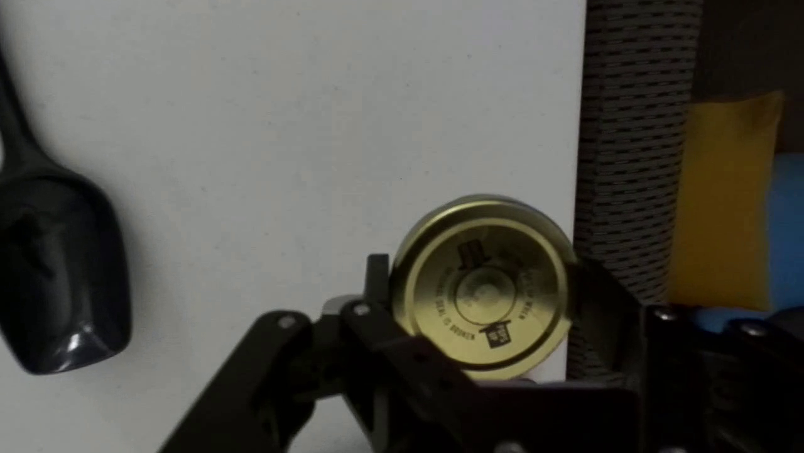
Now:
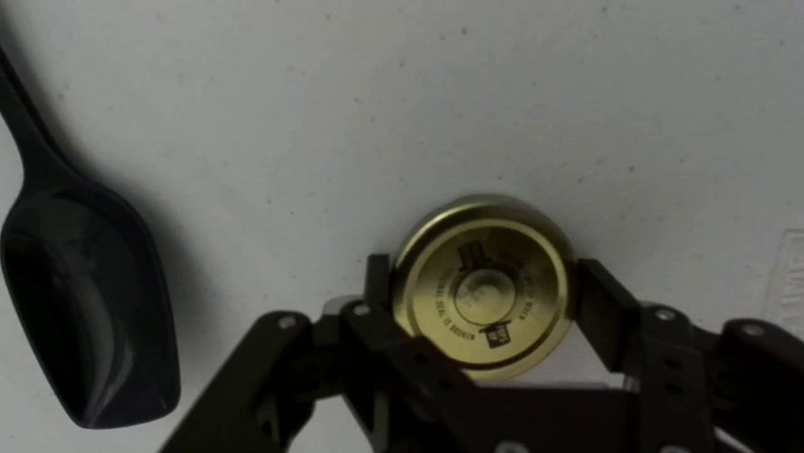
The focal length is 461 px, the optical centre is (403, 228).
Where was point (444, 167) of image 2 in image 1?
[332, 174]
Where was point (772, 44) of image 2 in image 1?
[492, 114]
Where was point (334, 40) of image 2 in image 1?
[266, 92]
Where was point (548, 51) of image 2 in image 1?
[389, 108]
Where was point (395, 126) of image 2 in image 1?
[302, 146]
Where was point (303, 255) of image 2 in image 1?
[234, 236]
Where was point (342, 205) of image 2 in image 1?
[265, 198]
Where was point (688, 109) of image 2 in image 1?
[460, 144]
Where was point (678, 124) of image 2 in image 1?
[456, 152]
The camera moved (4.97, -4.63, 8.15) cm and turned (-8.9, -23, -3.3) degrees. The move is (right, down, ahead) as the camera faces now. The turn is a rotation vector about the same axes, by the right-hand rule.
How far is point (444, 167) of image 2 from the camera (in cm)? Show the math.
Same point in image 1: (332, 174)
Lens distortion: small
Without the rotation = (332, 174) rotated by (8.9, 23, 3.3) degrees = (527, 98)
Disparity in x = 527 - 444 = 83 px
Pixels from centre = 527 - 403 = 124 px
Depth = (focal length × move right - pixels from centre × move ahead) / disparity = (461 × 4.97 - 124 × 8.15) / 83 = (2291.17 - 1010.6) / 83 = 1280.57 / 83 = 15.4 cm
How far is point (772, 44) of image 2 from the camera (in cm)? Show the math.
Same point in image 1: (492, 114)
Lens distortion: small
Without the rotation = (492, 114) rotated by (8.9, 23, 3.3) degrees = (738, 15)
Disparity in x = 738 - 772 = -34 px
Pixels from centre = 738 - 403 = 335 px
Depth = (focal length × move right - pixels from centre × move ahead) / disparity = (461 × 4.97 - 335 × 8.15) / (-34) = (2291.17 - 2730.25) / (-34) = -439.08 / (-34) = 12.9 cm
